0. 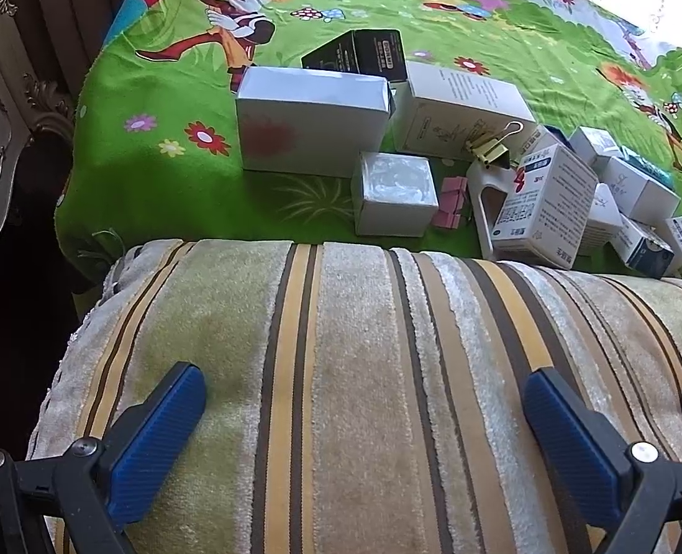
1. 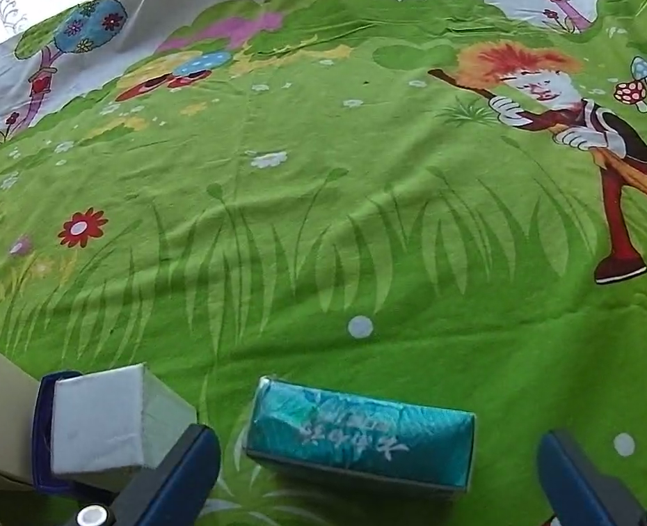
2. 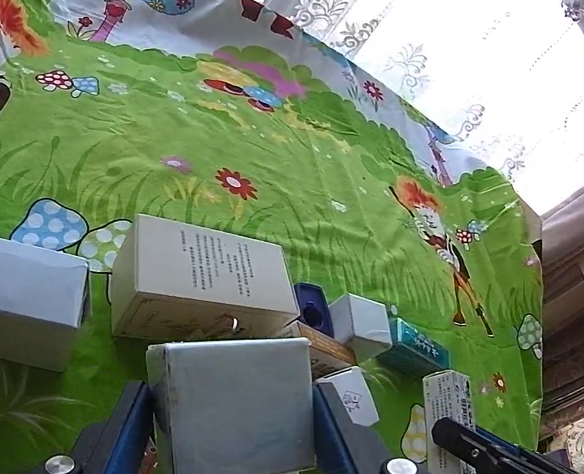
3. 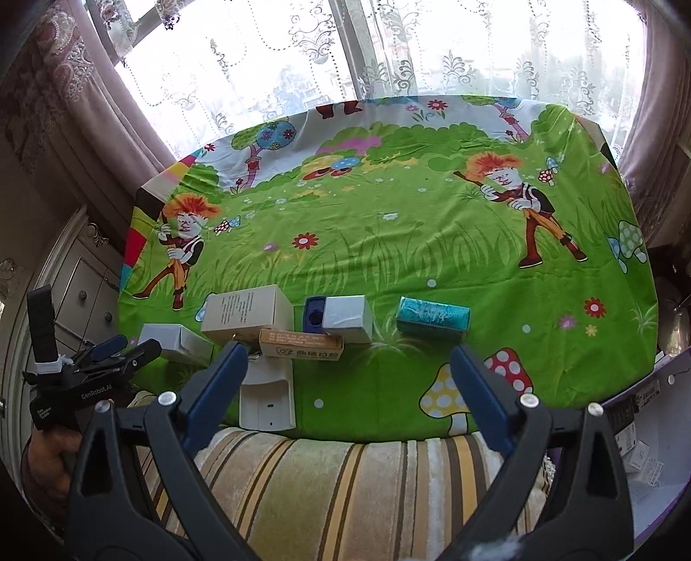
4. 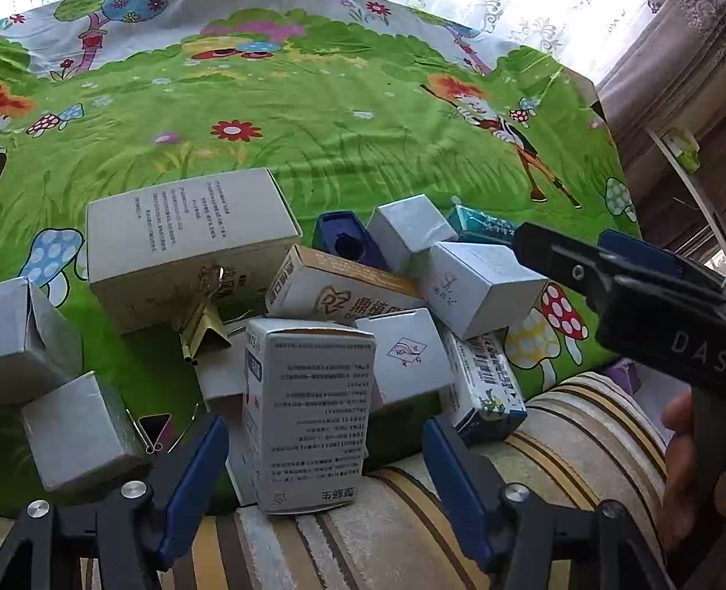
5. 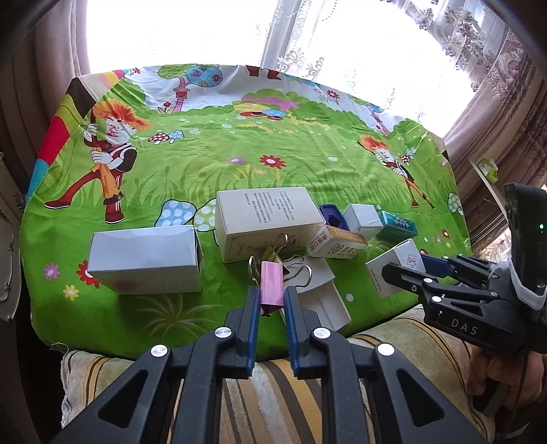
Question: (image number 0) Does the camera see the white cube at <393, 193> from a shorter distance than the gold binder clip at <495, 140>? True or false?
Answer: true

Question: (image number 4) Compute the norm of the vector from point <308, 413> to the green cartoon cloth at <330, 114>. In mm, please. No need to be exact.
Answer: 282

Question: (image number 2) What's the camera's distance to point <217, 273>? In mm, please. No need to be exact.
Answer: 207

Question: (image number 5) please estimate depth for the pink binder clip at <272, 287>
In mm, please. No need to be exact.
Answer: 116

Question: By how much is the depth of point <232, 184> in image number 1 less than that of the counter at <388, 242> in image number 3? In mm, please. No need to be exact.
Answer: 102

